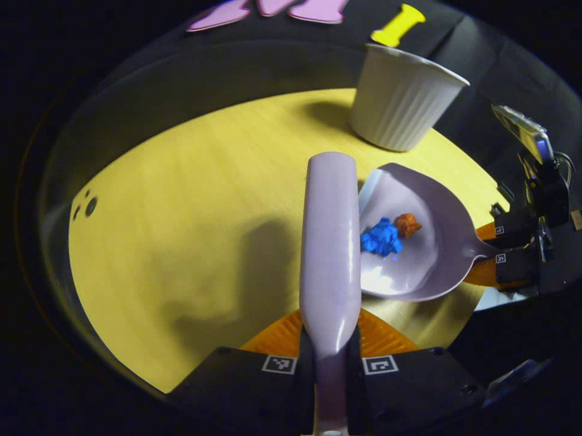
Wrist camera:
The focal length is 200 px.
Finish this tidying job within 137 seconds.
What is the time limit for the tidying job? The time limit is 137 seconds.
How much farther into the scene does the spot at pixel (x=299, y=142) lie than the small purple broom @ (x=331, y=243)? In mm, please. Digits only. 159
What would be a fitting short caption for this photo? Robot grippers tidying a table
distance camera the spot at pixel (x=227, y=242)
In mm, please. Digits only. 196
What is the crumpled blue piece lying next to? A crumpled orange piece
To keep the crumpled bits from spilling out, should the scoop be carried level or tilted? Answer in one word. Level
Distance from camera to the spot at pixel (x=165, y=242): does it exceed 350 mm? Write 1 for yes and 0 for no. 0
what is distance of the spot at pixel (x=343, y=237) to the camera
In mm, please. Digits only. 106
